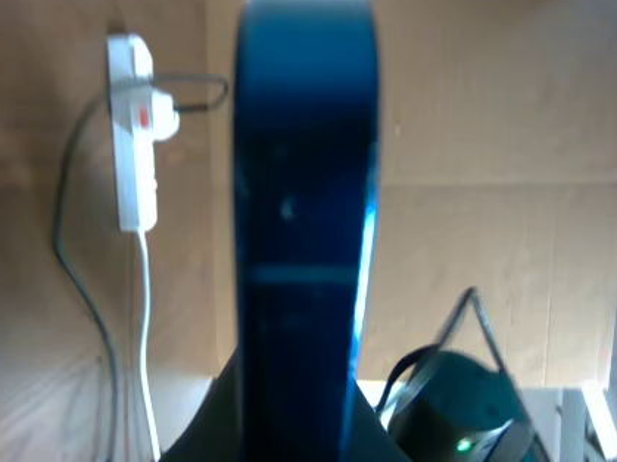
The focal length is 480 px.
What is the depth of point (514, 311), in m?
0.929
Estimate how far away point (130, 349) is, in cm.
55.6
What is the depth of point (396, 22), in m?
0.888
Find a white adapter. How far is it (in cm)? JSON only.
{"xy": [145, 116], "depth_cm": 48.9}
